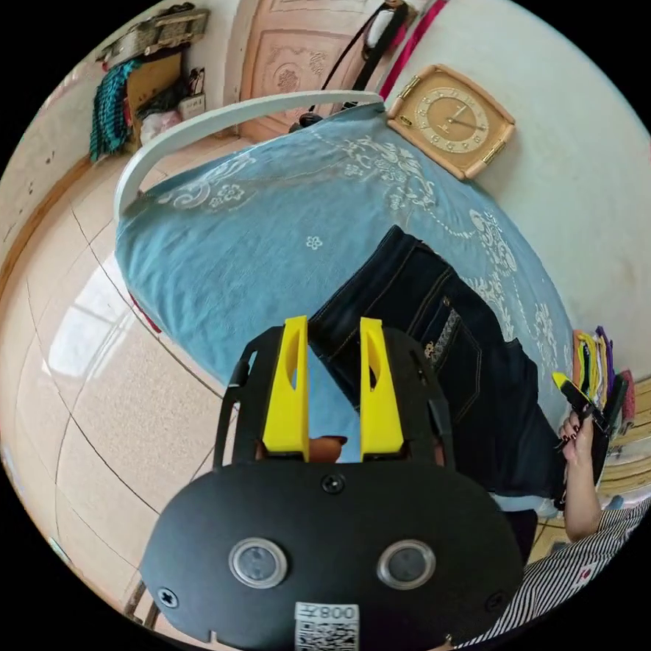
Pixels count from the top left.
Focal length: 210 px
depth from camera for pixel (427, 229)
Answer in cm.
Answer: 44.6 centimetres.
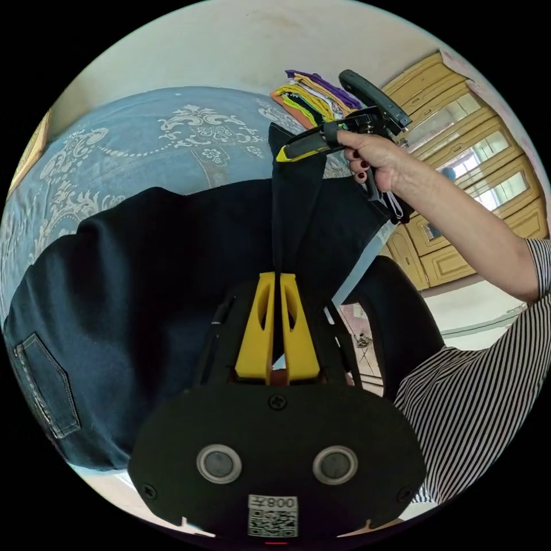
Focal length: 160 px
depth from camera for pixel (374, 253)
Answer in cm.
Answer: 50.0 centimetres.
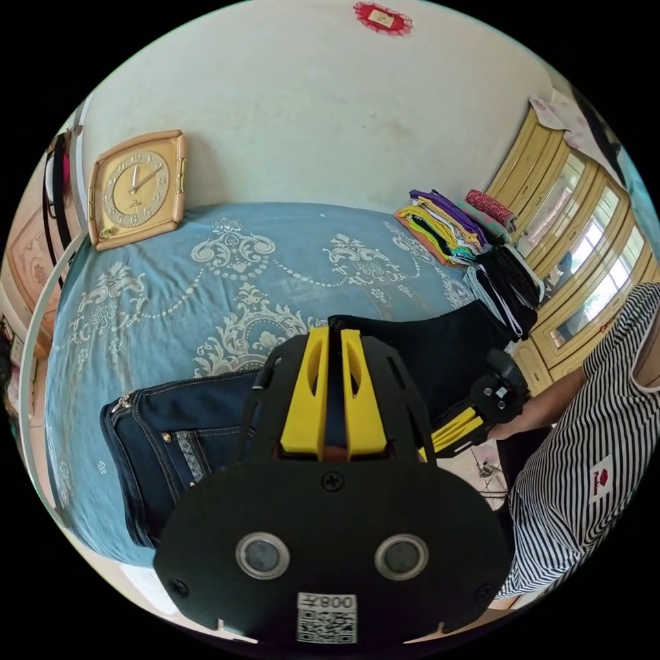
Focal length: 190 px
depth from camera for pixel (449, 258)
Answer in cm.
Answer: 88.8 centimetres.
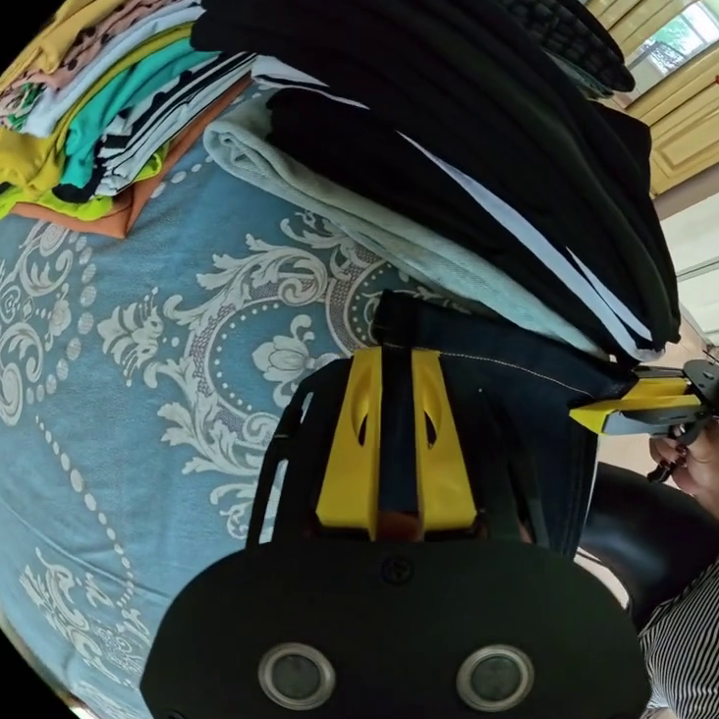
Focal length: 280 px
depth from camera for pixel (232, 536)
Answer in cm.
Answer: 20.6 centimetres.
